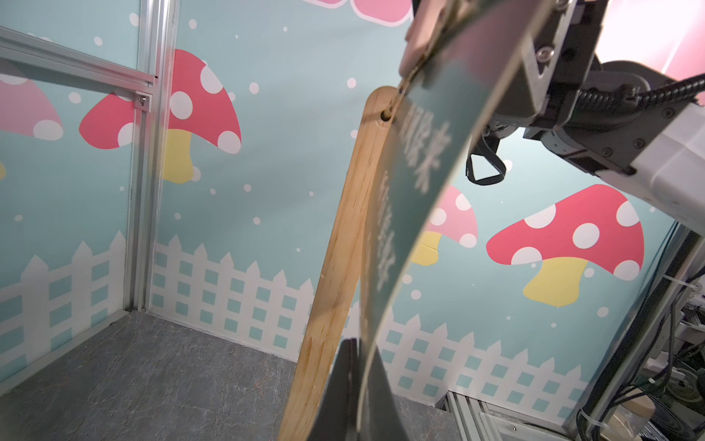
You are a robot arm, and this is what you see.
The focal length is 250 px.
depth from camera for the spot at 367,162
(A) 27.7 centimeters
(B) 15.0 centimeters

B

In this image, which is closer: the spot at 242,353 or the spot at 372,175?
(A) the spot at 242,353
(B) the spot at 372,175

B

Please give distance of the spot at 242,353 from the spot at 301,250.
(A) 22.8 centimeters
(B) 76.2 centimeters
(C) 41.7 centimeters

A

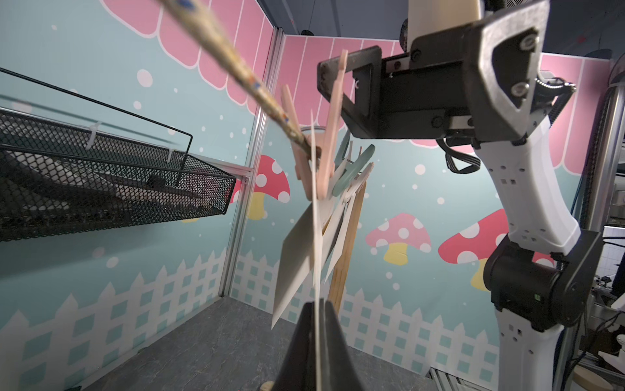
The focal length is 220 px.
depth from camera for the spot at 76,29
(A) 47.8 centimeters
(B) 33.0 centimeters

B

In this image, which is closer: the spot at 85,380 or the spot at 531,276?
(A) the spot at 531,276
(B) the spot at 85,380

A

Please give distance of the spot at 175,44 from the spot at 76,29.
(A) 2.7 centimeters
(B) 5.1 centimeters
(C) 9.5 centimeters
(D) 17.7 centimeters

D

